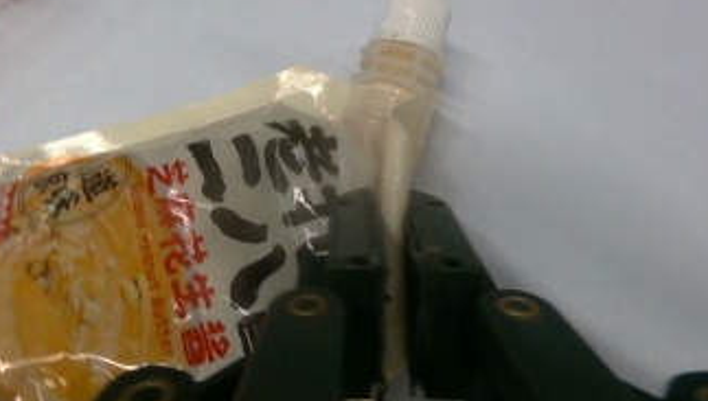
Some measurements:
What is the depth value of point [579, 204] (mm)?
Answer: Its depth is about 118 millimetres.
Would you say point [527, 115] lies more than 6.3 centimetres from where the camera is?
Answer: Yep
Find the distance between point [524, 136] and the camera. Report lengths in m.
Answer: Maybe 0.128 metres.
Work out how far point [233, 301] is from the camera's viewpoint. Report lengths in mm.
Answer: About 92 millimetres from the camera.
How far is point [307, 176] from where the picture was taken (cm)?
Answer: That's 10.9 centimetres.
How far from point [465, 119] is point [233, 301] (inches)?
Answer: Around 3.1 inches.
